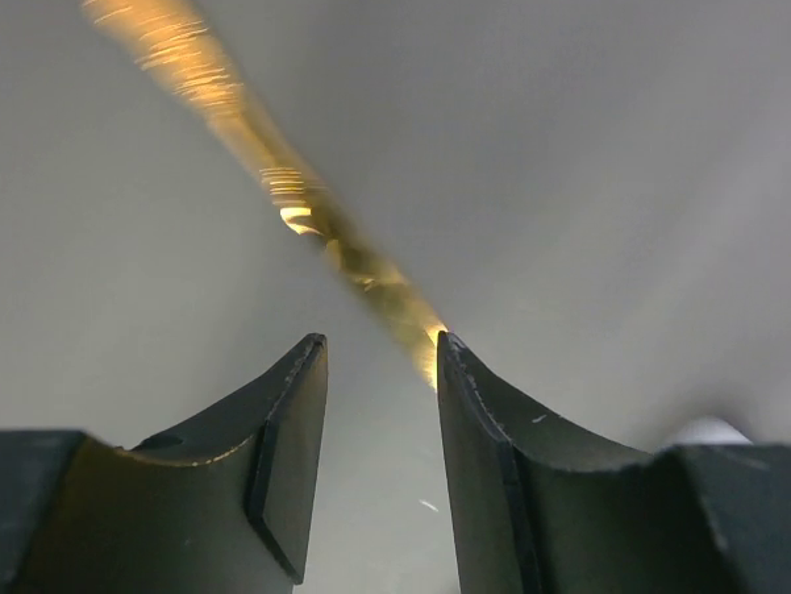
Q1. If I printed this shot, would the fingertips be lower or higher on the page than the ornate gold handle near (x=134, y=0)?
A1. Lower

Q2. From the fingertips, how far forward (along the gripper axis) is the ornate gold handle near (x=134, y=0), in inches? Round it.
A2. 5in

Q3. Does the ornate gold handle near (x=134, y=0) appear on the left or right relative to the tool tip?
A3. Left

